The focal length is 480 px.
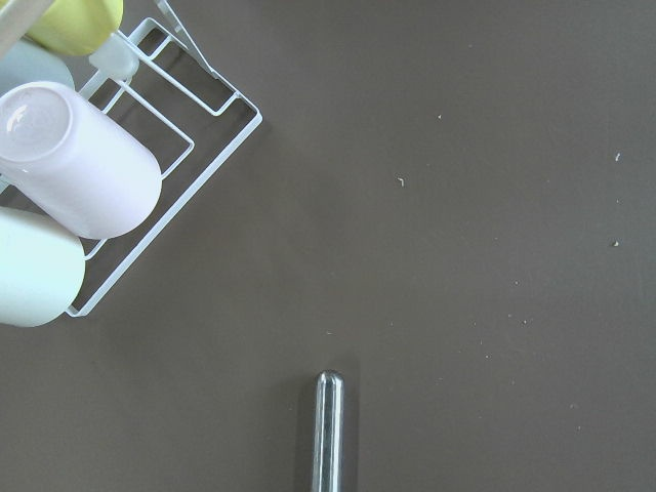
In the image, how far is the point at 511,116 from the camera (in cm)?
39.3

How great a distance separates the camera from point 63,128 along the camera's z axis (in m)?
0.243

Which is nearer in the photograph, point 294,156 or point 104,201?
point 104,201

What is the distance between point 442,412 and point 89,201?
0.964 ft

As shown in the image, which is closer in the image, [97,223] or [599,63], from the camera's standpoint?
[97,223]

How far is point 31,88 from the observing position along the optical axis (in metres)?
0.247

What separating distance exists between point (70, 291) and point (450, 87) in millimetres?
326

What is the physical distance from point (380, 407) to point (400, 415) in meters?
0.016

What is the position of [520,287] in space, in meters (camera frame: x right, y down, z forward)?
(0.153, 0.031, 0.381)

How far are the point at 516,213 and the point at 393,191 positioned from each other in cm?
10.1

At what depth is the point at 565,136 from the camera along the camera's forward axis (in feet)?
1.277

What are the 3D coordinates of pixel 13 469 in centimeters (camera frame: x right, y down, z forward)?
(-25.8, 18.1, 38.7)

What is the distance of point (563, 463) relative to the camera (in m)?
0.369

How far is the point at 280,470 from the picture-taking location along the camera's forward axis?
0.378m

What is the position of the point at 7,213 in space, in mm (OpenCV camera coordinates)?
(-186, -20, 275)

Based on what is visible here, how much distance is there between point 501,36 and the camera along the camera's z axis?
399 mm

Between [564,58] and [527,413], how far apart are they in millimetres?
290

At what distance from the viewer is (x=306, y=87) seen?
40.3 centimetres

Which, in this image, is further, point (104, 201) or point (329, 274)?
point (329, 274)

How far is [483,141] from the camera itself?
392 mm

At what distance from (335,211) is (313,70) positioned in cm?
12.3
